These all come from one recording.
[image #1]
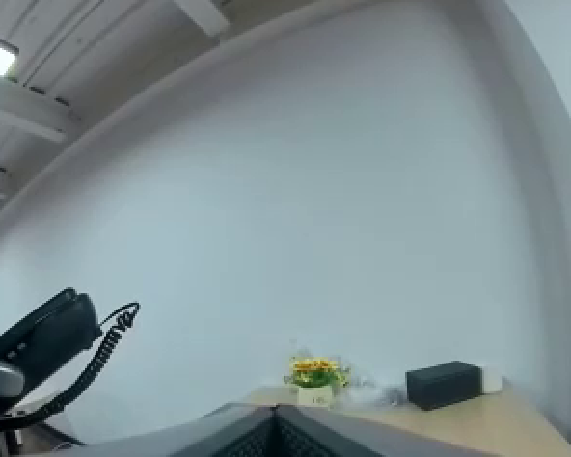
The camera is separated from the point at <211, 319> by 1.32 m.
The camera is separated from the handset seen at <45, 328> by 0.21 m.
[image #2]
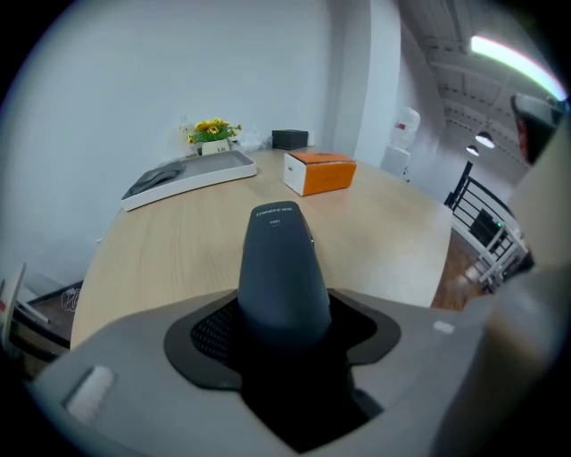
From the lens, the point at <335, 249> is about 0.18 m away.
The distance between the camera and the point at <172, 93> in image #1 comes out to 1.68 m.
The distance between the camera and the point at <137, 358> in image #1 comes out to 1.46 m.
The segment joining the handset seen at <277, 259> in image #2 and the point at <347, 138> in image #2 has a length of 1.22 m.
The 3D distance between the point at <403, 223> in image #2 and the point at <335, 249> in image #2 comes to 0.19 m.
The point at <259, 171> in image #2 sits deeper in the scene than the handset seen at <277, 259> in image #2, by 0.29 m.
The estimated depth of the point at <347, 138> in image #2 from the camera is 0.92 m.
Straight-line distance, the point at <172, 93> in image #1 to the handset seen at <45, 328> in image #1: 1.80 m.
